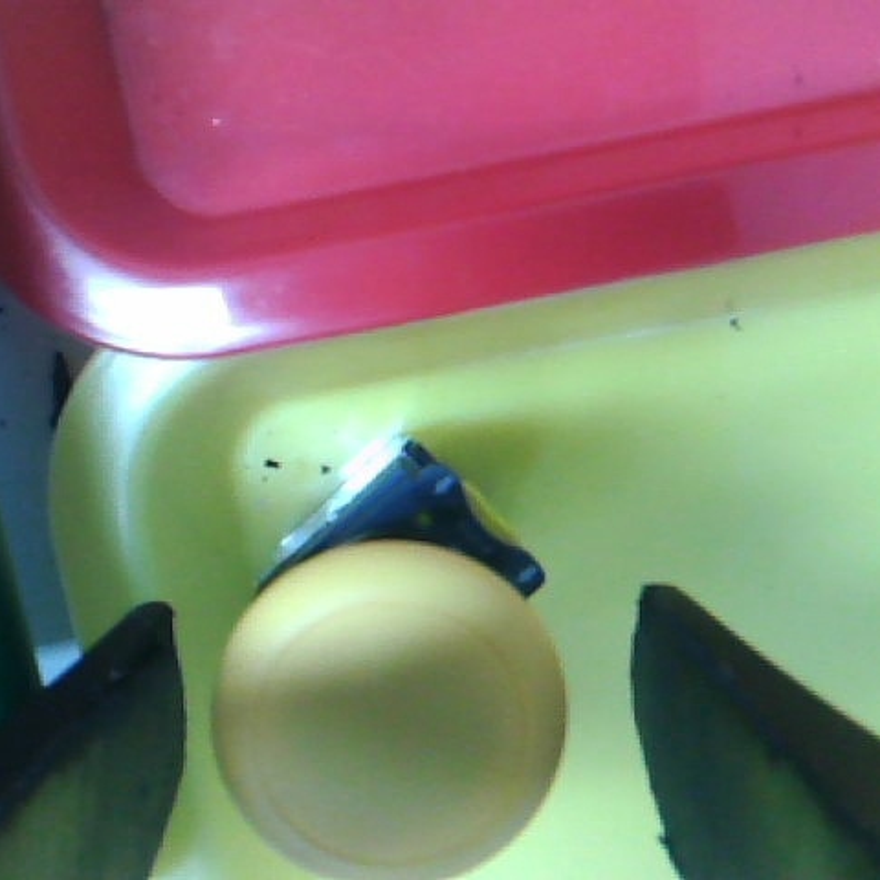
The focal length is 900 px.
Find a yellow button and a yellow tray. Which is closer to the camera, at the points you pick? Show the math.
Yellow button: at (389, 715), depth ≈ 9.6 cm
Yellow tray: at (759, 435), depth ≈ 17.4 cm
Compare the depths: 9.6 < 17.4
Closer to the camera: yellow button
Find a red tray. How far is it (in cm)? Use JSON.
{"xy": [189, 175], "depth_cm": 16.2}
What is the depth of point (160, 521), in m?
0.151
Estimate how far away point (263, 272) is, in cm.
13.7
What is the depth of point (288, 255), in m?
0.137
